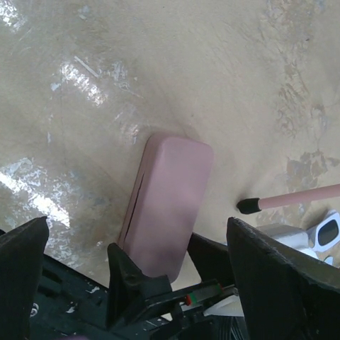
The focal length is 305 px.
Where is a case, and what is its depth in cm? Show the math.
Position in the image: (137, 223)
Edges: (131, 196), (197, 215)
Apparent size = √((197 - 131)² + (215 - 196)²) = 69 px
Real size ≈ 7.4 cm
Depth = focal length · real size / apparent size = 305 · 7.4 / 69 = 32.7 cm
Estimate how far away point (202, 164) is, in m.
0.311
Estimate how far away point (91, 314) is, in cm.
33.9
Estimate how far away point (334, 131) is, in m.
0.438
